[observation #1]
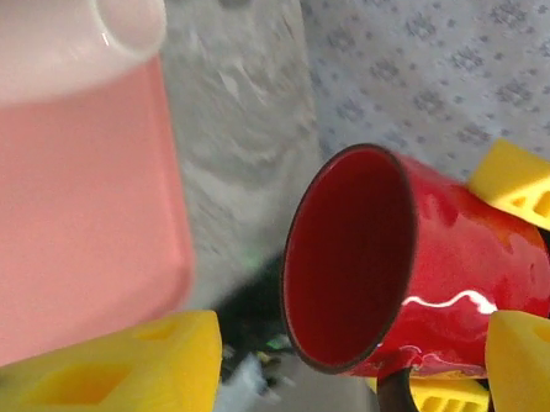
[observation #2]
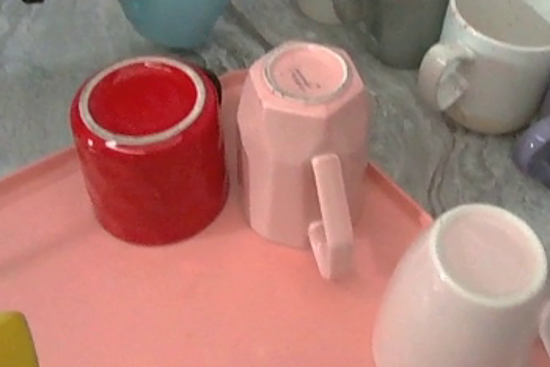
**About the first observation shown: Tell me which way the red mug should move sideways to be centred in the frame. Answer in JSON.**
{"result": "left"}

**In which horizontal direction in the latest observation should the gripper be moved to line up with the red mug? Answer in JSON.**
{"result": "left"}

